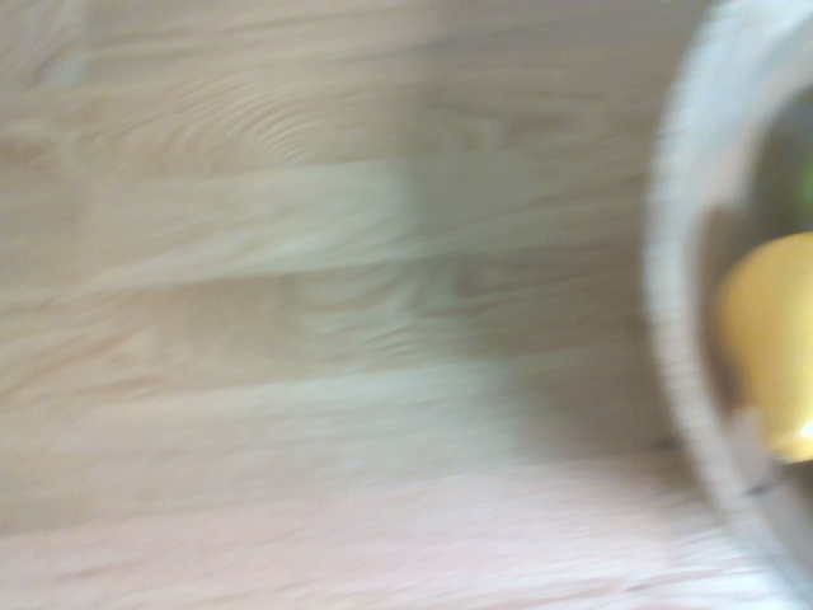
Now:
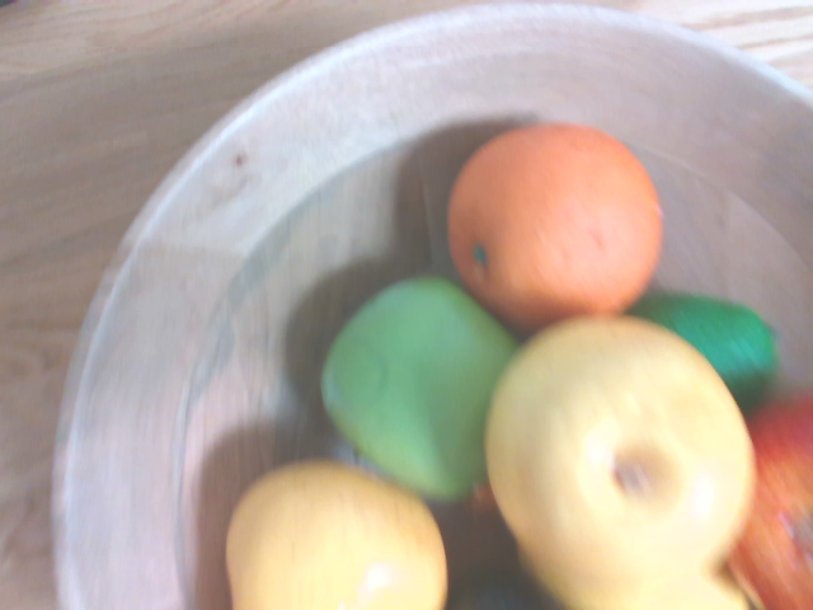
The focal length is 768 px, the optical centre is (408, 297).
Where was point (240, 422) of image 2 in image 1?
[719, 201]
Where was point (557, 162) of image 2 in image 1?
out of view
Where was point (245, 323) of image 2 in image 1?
[741, 105]
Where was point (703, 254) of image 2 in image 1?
out of view
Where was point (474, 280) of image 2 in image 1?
out of view
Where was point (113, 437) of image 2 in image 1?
[674, 163]
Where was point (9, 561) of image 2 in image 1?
[400, 323]
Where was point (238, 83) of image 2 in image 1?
out of view
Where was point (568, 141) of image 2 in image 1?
out of view
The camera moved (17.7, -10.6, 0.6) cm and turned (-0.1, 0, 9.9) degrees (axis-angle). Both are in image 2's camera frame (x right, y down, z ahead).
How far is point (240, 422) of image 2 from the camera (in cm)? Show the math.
Same point in image 1: (719, 201)
Lens distortion: small
Without the rotation = (719, 201) rotated by (0.1, 0, -9.9) degrees = (698, 148)
Parallax in x = 698 - 240 = 458 px
Pixels from centre = 698 - 408 = 290 px
Depth = (focal length * move right - pixels from centre * move ahead) / parallax = (768 * 17.7 - 290 * 0.6) / 458 = (13593.6 - 174) / 458 = 13419.6 / 458 = 29.3 cm
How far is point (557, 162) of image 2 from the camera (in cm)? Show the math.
Same point in image 1: out of view, so can't triangulate
Depth ≈ 26.1 cm
